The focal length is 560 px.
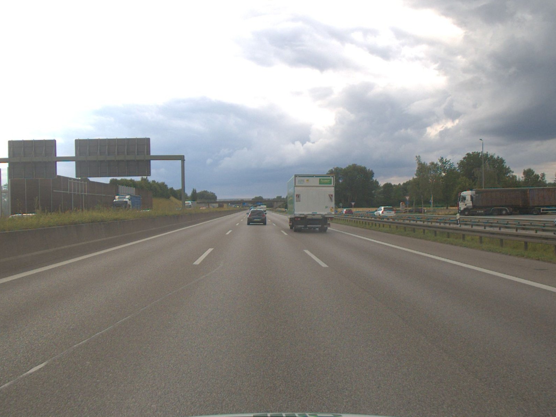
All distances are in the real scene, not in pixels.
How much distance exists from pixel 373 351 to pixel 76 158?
63710 millimetres

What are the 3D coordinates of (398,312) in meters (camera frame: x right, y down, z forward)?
(1.76, 1.45, 8.23)

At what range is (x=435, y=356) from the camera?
230 inches

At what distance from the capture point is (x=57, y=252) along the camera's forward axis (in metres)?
16.6

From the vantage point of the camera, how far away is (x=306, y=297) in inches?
381

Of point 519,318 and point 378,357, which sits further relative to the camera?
point 519,318

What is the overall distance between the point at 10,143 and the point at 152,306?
2525 inches

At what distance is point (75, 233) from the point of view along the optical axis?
18.7 meters

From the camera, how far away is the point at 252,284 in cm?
1115

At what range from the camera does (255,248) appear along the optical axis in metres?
20.9

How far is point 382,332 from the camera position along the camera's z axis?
698 cm

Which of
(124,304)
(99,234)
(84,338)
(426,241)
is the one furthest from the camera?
(426,241)

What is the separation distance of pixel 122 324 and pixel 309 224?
27216 mm

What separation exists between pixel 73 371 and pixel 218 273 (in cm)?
778

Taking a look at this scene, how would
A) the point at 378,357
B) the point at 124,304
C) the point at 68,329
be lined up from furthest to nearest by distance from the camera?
the point at 124,304 > the point at 68,329 > the point at 378,357

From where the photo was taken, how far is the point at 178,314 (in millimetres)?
8029

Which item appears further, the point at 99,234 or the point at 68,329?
the point at 99,234

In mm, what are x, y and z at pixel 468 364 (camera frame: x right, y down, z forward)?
(1893, 1478, 5618)

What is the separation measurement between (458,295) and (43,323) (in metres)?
6.75

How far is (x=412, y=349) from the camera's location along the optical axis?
6145mm

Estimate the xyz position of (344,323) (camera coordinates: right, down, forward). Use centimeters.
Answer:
(89, 146, 754)

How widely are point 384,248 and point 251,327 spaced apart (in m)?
15.0

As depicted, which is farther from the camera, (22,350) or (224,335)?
(224,335)
